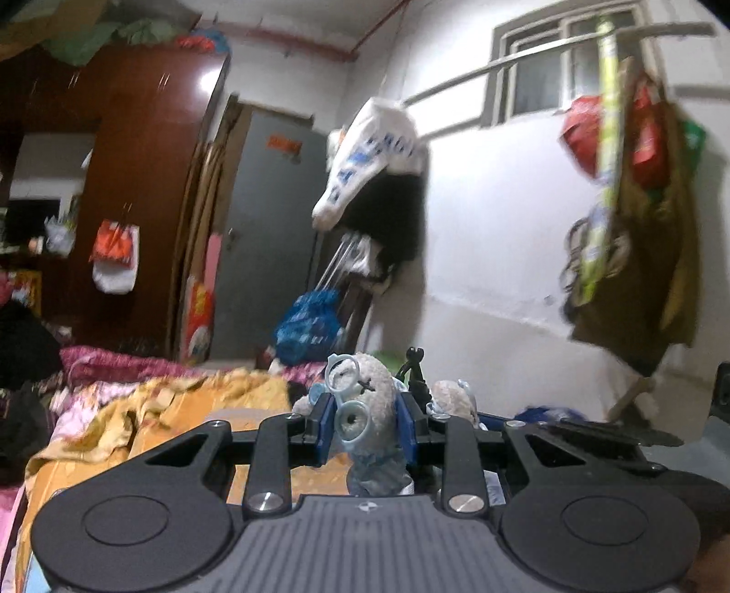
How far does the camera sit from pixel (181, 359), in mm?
Approx. 2268mm.
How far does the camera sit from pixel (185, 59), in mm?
Approx. 1590mm.
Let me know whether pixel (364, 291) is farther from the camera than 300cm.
No.
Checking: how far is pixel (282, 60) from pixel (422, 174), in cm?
Approx. 218.6cm.
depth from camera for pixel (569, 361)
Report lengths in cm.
Approx. 76.6cm.
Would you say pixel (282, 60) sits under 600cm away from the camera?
Yes.
